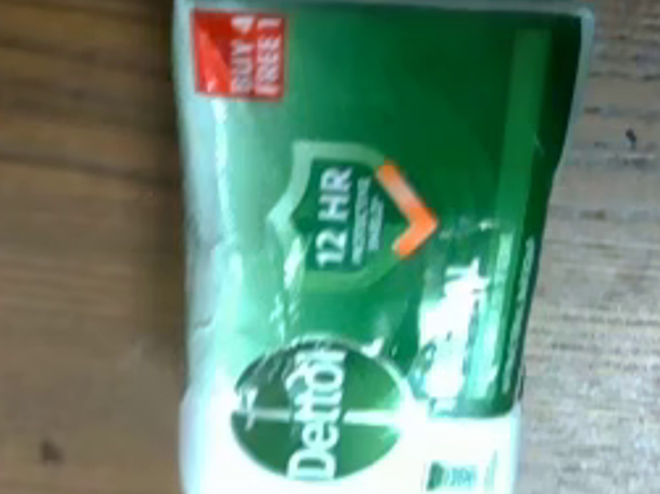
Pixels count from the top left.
Could you figure out which of pixel (145, 250) and pixel (308, 208) is farther away?
=> pixel (145, 250)
From this vantage point, how far off is pixel (316, 22)?
=> 10.9 cm
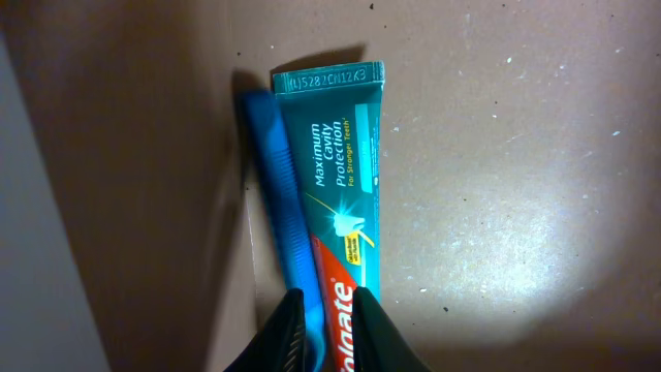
Could you figure out which of pixel (506, 308) and pixel (460, 136) is farther away?
=> pixel (506, 308)
From this vantage point, how far off is pixel (276, 293)?
=> 14.0 cm
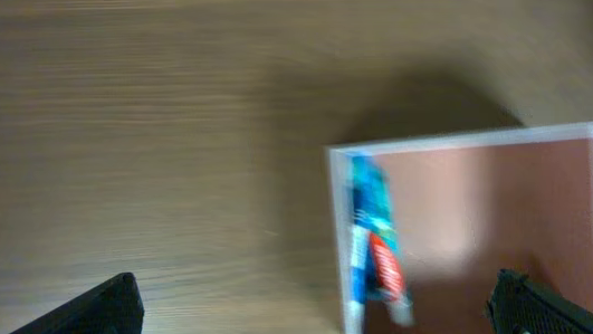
From this vantage point, how far off is pixel (348, 116)?
=> 33.4 cm
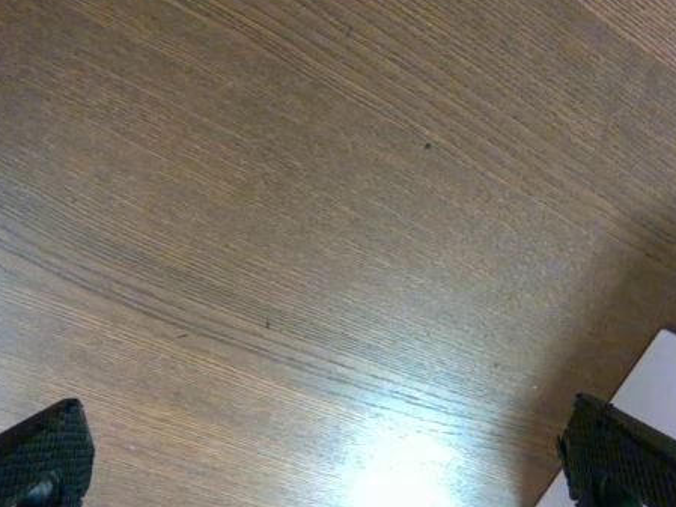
From this vantage point, how far off is pixel (173, 112)?
=> 25.2 cm
